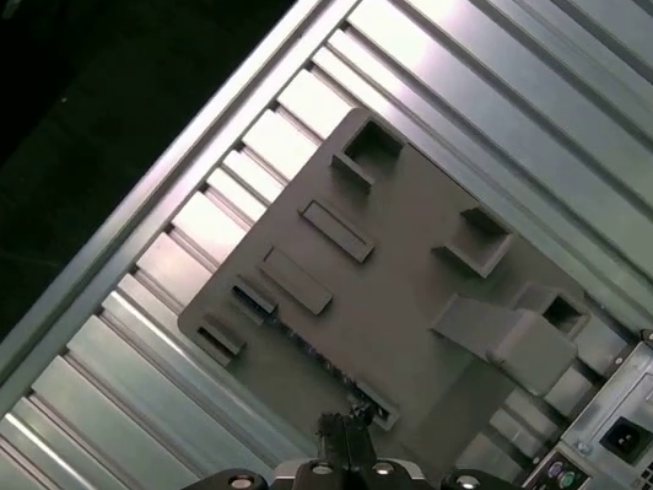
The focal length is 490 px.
Prompt: What's the spatial distance between the grey holder at [411, 273] and pixel [183, 393]? I need it in centimetres.
Response: roughly 19 centimetres

Prompt: Has pixel [183, 393] got more than 70 centimetres of space between it and the camera?
Response: no

Prompt: What's the range from the camera to the grey holder at [411, 273]? I need it in centimetres.
Response: roughly 35 centimetres

Prompt: I'd like to know which is nearer the camera: pixel [36, 319] or pixel [64, 151].
Response: pixel [36, 319]

Prompt: Pixel [533, 7] is less than 70 centimetres from camera, true?
Response: yes

Prompt: From the camera, how far is pixel [565, 229]? I need it in centimetres.
Response: roughly 36 centimetres

Prompt: Report the point-to-point distance between pixel [565, 229] and pixel [622, 332]. I need it in centimetres.
Response: roughly 9 centimetres

Prompt: What's the distance to pixel [544, 22] from the camera position? I need it in centimetres.
Response: roughly 36 centimetres

